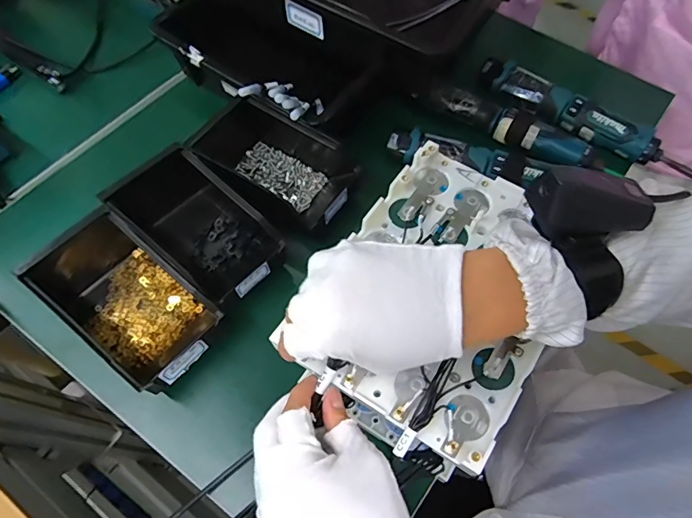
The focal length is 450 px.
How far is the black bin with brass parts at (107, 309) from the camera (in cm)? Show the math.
Edges: (58, 240), (181, 354)
True size ≈ 17.5 cm
Apparent size = √((181 − 58)² + (354 − 240)²) = 168 px
Depth = focal length × true size ÷ apparent size = 450 × 17.5 ÷ 168 = 46.9 cm
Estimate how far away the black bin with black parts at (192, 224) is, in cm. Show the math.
Edges: (147, 167), (263, 277)
True size ≈ 18.0 cm
Apparent size = √((263 − 147)² + (277 − 167)²) = 160 px
Depth = focal length × true size ÷ apparent size = 450 × 18.0 ÷ 160 = 50.6 cm
